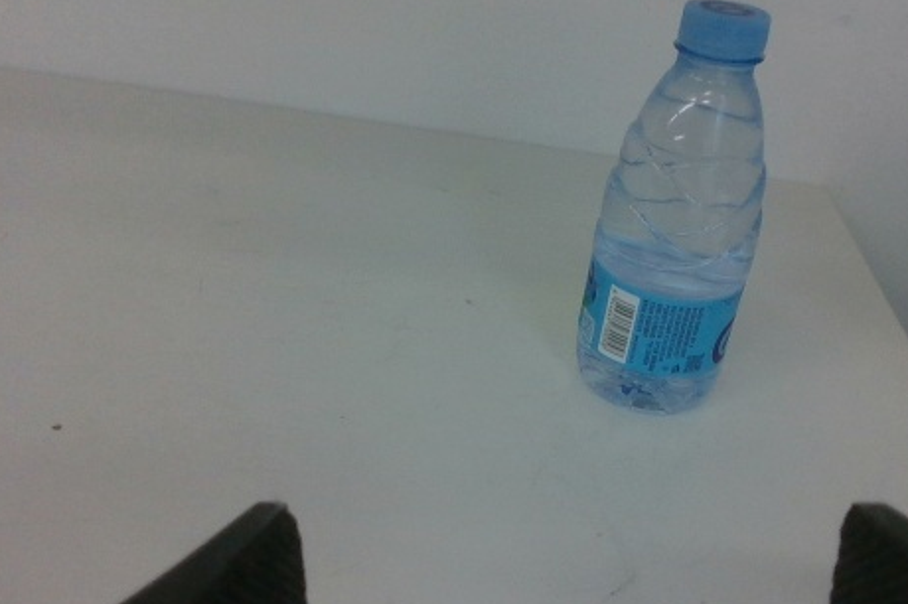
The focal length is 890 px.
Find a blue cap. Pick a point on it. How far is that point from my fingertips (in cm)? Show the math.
Where the fingertips would meet: pixel (576, 559), depth ≈ 11.9 cm
Blue cap: pixel (721, 34), depth ≈ 30.7 cm
Ahead = object depth − fingertip depth = 30.7 − 11.9 = 18.8 cm
Right of the fingertips ≈ 6.0 cm
Down from the fingertips ≈ -13.0 cm
Total distance = √(ahead² + right² + down²) = √(18.8² + 6.0² + (-13.0)²) = 23.6 cm
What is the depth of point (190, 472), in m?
0.33
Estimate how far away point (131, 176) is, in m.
0.51
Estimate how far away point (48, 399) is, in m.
0.35
